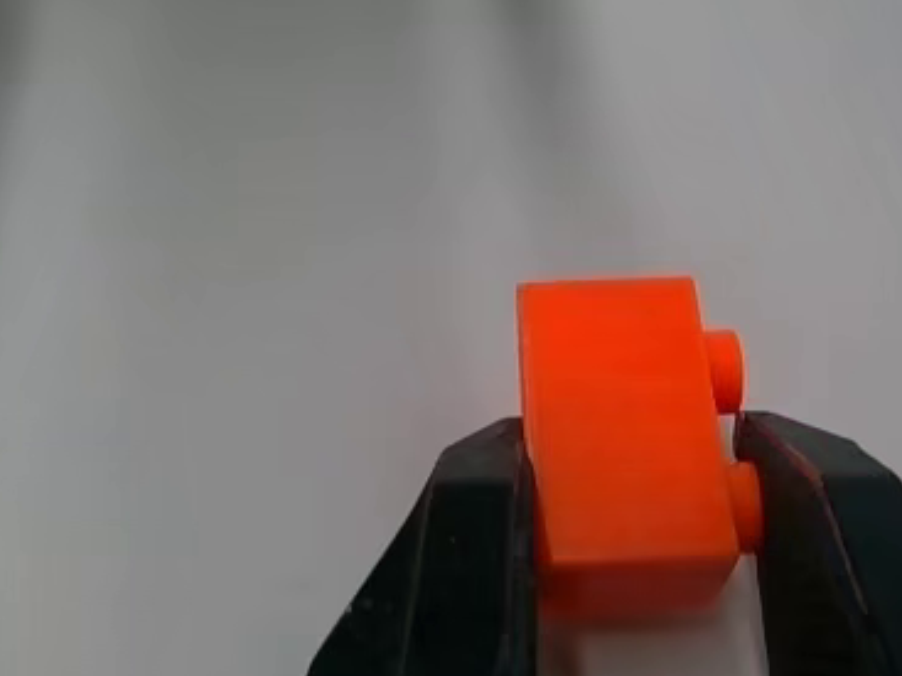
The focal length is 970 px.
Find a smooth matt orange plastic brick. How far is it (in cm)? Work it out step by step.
Location: (623, 433)
Opposite edges: (528, 459), (724, 438)
Size in pixels = √((724 − 528)² + (459 − 438)²) = 197 px
Real size ≈ 1.8 cm
Distance from the camera = focal length × real size ÷ size in pixels = 970 × 1.8 ÷ 197 = 8.9 cm
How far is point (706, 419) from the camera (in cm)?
8.8
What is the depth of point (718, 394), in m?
0.093
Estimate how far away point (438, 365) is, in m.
0.120
